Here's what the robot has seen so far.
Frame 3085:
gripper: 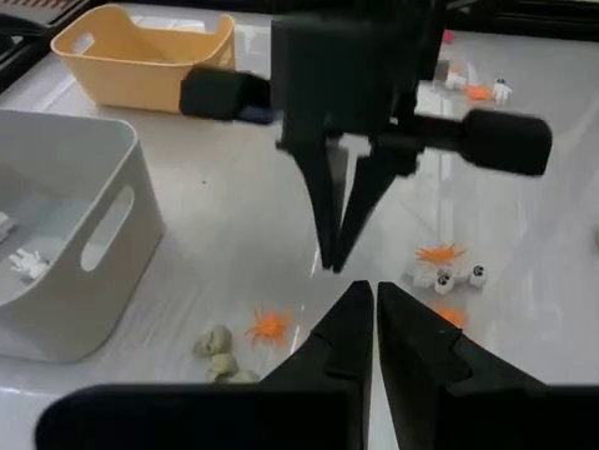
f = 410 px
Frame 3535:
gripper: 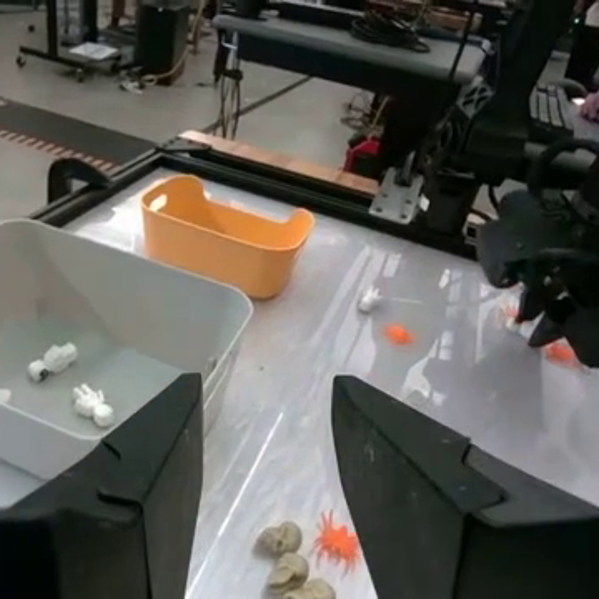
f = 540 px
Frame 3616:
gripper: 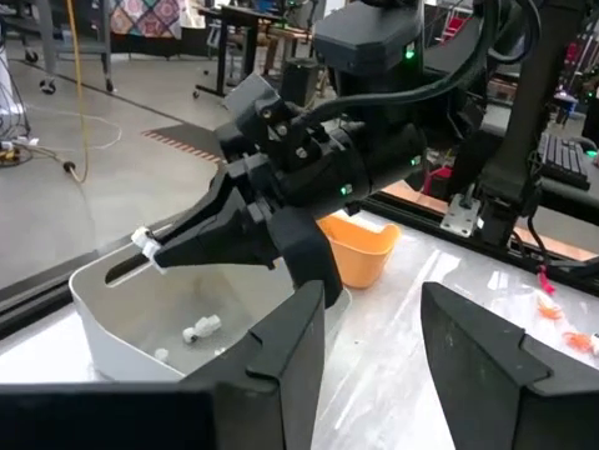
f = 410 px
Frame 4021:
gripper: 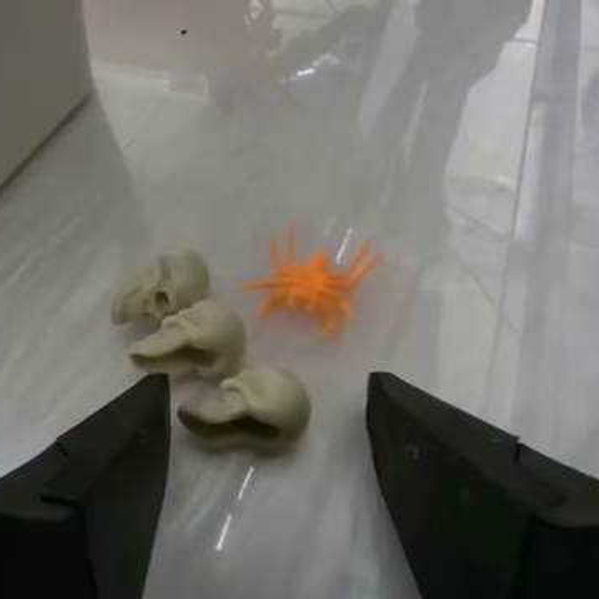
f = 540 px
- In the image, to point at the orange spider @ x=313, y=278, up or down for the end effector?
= up
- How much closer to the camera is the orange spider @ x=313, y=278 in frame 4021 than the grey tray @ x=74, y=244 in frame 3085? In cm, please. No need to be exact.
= 7
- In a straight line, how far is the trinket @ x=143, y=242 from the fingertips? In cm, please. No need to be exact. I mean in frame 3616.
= 22
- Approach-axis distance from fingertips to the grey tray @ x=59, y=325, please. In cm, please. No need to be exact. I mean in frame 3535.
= 28
